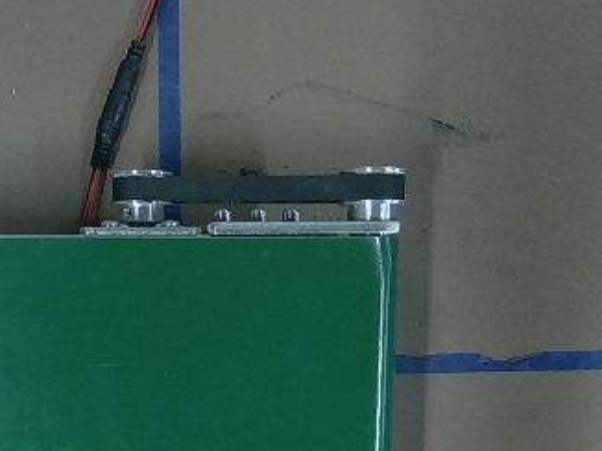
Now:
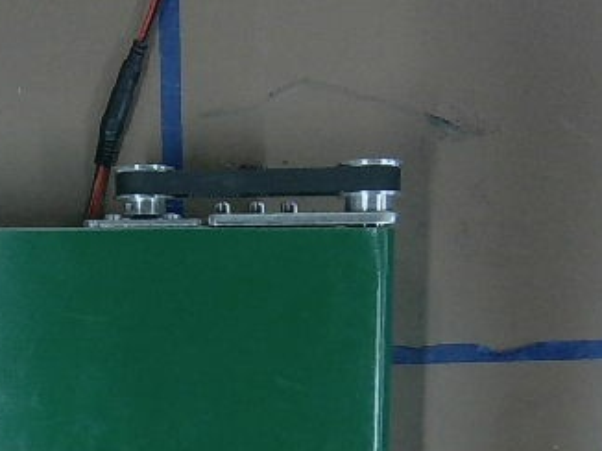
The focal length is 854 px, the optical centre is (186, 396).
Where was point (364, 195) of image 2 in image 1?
[368, 203]
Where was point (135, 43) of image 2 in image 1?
[133, 44]
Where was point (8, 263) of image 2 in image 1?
[2, 271]
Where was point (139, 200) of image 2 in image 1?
[136, 206]
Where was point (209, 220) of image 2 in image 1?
[209, 229]
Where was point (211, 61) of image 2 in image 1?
[211, 64]
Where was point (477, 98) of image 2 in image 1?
[482, 104]
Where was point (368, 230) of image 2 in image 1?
[371, 239]
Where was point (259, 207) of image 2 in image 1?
[260, 215]
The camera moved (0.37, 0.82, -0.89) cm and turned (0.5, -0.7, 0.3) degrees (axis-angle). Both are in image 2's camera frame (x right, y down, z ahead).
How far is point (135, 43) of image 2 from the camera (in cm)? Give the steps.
Same point in image 1: (133, 44)
Lens distortion: small
Without the rotation = (133, 44) rotated by (-0.5, 0.7, -0.3) degrees = (142, 53)
Shift in y = 53 − 43 = 10 px
Pixels from centre = 53 − 396 = -343 px
Depth = (focal length × move down − pixels from centre × move ahead) ÷ shift = (854 × 0.82 − (-343) × (-0.89)) ÷ 10 = (700.28 − 305.27) ÷ 10 = 395.01 ÷ 10 = 39.5 cm
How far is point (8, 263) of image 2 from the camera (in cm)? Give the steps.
Same point in image 1: (2, 271)
Lens distortion: small
Without the rotation = (2, 271) rotated by (-0.5, 0.7, -0.3) degrees = (12, 280)
Shift in y = 280 − 263 = 17 px
Pixels from centre = 280 − 396 = -116 px
Depth = (focal length × move down − pixels from centre × move ahead) ÷ shift = (854 × 0.82 − (-116) × (-0.89)) ÷ 17 = (700.28 − 103.24) ÷ 17 = 597.04 ÷ 17 = 35.1 cm
